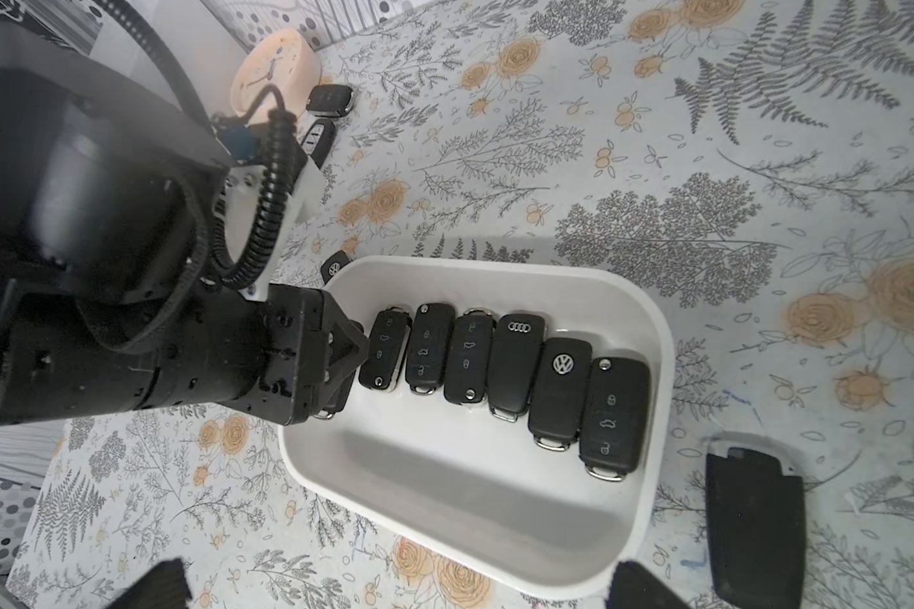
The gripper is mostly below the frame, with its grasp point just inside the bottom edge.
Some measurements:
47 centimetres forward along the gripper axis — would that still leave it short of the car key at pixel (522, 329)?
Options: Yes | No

No

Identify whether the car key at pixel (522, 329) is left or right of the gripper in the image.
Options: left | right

right

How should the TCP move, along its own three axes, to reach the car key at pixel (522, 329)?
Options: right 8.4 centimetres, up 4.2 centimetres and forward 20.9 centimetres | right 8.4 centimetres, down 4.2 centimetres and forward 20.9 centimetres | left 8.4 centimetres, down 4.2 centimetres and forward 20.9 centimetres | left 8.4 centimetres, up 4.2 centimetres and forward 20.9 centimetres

right 8.4 centimetres, down 4.2 centimetres and forward 20.9 centimetres

